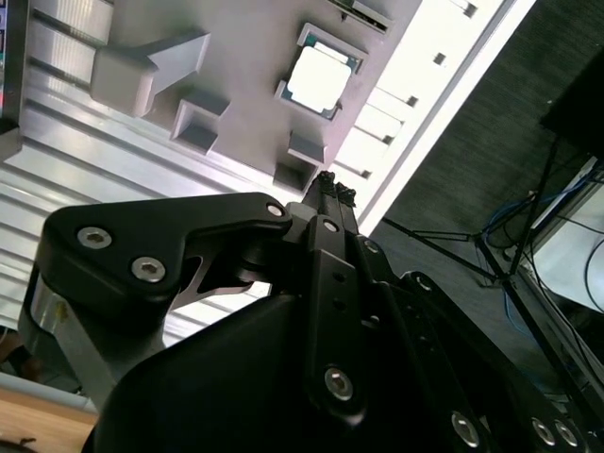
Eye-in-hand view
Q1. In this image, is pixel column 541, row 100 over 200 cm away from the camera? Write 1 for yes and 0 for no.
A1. 0

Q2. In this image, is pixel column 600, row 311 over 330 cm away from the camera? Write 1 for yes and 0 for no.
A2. 0

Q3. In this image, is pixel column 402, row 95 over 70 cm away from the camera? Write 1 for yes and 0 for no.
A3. 0

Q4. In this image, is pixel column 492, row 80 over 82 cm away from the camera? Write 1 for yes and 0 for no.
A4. 1

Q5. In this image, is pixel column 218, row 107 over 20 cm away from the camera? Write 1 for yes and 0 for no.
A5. 1

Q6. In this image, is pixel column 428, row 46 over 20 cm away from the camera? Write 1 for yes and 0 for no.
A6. 1

